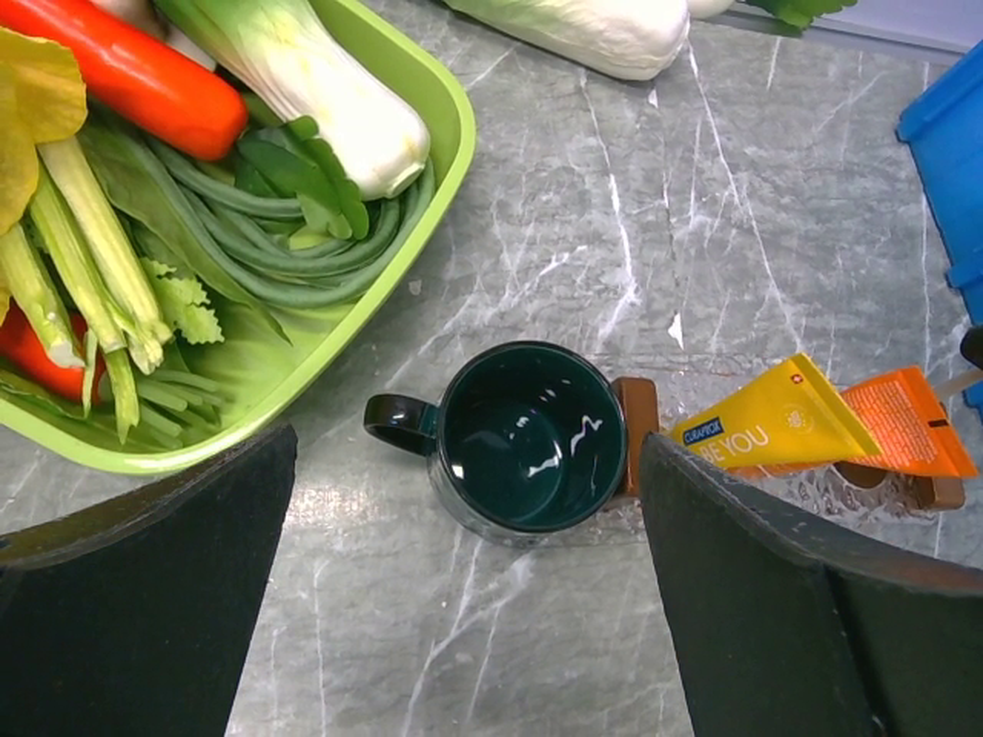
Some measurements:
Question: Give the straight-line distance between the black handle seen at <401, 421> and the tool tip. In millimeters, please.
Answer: It's 133 millimeters.

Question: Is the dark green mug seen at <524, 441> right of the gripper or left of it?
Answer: Hmm, right.

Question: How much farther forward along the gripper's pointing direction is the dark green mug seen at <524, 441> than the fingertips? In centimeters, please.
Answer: Approx. 11.0 centimeters.

